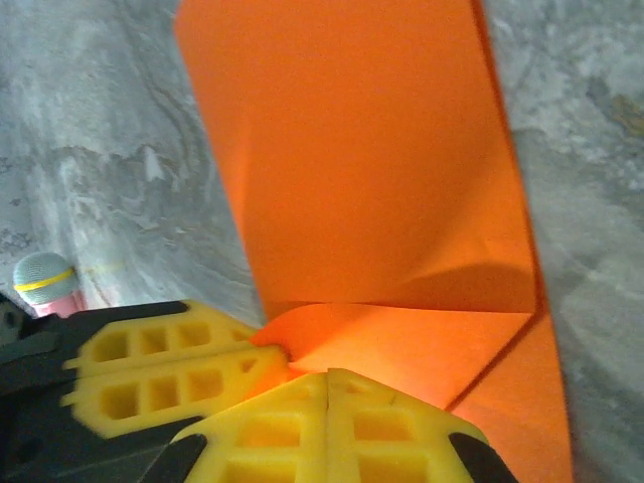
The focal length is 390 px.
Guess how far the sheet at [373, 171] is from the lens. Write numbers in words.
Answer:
Ten centimetres.
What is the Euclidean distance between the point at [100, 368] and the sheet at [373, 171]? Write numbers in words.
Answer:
Ten centimetres.
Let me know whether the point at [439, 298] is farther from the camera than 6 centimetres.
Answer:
Yes.
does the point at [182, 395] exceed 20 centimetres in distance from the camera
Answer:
No.
